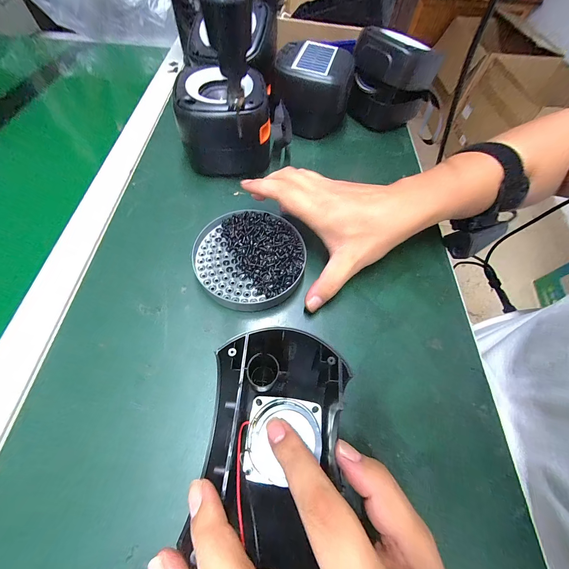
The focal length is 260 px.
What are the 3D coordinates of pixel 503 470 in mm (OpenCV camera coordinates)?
(172, 146, 202)

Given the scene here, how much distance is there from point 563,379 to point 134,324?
0.357 metres

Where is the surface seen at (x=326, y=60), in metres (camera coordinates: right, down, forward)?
(0.061, -0.329, 0.378)

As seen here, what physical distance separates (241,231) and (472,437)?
0.280m

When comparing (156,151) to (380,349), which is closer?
(380,349)

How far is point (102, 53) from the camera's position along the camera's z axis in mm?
585

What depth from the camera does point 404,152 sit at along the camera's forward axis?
0.399 metres

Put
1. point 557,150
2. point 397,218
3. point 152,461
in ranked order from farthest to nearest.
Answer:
point 557,150, point 397,218, point 152,461

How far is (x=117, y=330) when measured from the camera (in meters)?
0.236

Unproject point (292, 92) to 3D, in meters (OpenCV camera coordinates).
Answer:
(0.010, -0.260, 0.349)

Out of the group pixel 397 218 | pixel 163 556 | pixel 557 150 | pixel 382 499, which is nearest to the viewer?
pixel 163 556

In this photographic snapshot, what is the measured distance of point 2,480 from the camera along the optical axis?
0.599ft

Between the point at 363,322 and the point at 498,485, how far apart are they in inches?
6.17

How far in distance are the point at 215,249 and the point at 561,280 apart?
1.412 m

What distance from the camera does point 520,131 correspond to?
0.880ft

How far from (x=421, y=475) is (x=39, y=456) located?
289mm

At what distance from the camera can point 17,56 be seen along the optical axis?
1.950 ft

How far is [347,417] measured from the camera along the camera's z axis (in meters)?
0.213

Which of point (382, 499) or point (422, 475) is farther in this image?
point (422, 475)

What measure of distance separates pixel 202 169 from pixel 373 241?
0.235m

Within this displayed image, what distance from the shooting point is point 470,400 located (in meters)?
0.228

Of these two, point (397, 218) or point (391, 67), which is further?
point (391, 67)

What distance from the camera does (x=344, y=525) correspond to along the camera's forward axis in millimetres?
118
